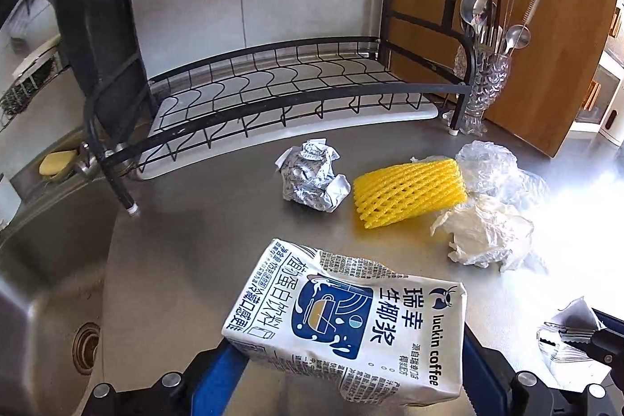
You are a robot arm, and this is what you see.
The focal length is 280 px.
**Question:** Distance of the crumpled paper ball @ <310, 176> from the lens in centimeters? Tell me briefly.
**Answer:** Maybe 21.1 cm.

**Question:** Distance of the steel counter @ <180, 212> from the lens in centimeters? Tell me briefly.
**Answer:** Maybe 23.0 cm.

**Question:** Distance of the white tissue wad @ <480, 230> from the lens in centimeters? Tell me briefly.
**Answer:** Maybe 19.6 cm.

**Question:** Distance of the wooden board @ <530, 50> from the lens in centimeters? Tell me briefly.
**Answer:** Maybe 25.1 cm.

